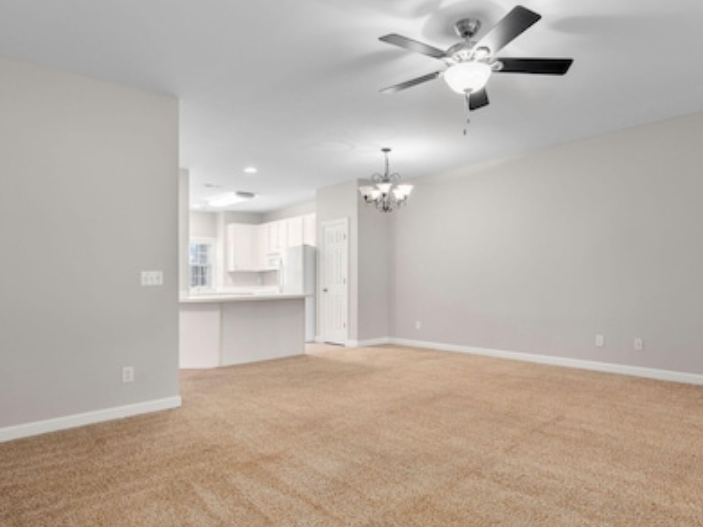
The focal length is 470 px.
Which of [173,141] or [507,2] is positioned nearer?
[507,2]

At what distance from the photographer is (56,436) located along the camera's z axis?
141 inches

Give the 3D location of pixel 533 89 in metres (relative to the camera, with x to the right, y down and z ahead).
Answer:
(1.60, -1.51, 3.98)

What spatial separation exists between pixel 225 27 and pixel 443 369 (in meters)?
4.14

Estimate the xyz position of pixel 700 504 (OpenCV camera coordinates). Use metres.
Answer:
(1.72, 1.19, 2.04)

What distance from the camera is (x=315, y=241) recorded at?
30.5 feet

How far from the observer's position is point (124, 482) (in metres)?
2.66

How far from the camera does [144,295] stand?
4188mm

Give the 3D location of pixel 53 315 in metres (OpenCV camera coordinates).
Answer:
(-2.20, 0.41, 3.77)

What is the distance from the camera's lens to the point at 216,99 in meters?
4.49

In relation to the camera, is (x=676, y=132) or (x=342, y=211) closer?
(x=676, y=132)

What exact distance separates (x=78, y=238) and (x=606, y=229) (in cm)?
525

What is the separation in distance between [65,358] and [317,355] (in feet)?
11.8

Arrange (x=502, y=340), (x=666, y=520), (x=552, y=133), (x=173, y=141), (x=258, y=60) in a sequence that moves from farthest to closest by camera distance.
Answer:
(x=502, y=340), (x=552, y=133), (x=173, y=141), (x=258, y=60), (x=666, y=520)

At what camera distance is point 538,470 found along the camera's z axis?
2.53 metres

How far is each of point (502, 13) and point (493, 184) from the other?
381 cm

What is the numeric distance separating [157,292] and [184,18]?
2.18 meters

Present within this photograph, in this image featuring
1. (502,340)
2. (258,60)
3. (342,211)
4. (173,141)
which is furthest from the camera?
(342,211)

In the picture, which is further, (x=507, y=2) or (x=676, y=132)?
(x=676, y=132)

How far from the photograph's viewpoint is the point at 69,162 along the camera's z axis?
12.7ft

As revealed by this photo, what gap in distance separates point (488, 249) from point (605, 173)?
1.86 m

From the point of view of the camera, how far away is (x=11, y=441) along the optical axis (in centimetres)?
351

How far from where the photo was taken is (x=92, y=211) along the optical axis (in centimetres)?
395
